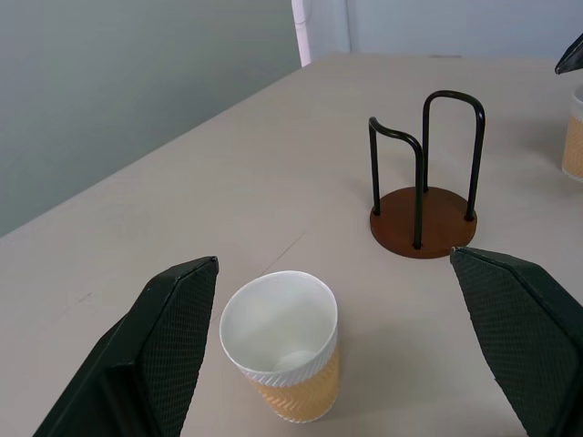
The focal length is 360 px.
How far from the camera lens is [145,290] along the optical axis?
0.252 feet

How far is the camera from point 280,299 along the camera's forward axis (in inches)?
9.53

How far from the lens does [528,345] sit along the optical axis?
2.78 inches

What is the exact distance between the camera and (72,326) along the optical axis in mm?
355

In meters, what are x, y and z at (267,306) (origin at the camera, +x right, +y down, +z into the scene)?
(-0.016, 0.058, 0.243)

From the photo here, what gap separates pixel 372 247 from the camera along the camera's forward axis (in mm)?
359

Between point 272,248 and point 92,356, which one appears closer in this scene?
point 92,356

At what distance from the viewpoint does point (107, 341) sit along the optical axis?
6.4cm

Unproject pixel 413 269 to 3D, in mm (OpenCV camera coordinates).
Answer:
(111, 45, 329)

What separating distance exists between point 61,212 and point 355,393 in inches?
19.97

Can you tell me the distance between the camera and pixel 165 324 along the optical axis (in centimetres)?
6.9

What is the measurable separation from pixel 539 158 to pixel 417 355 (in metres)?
0.288

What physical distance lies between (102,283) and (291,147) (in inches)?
12.45

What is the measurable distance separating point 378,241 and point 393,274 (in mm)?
42

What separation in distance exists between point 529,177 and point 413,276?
188 millimetres

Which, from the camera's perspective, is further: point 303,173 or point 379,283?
point 303,173

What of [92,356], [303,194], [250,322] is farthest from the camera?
[303,194]

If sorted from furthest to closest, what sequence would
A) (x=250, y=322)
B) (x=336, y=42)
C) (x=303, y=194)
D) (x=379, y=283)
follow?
(x=336, y=42) > (x=303, y=194) > (x=379, y=283) > (x=250, y=322)

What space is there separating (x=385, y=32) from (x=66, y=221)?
794mm

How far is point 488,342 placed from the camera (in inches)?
3.38

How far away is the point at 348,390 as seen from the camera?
10.24 inches

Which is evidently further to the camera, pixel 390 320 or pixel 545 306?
pixel 390 320

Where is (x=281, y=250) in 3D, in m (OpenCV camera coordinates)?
(-0.011, 0.032, 0.380)
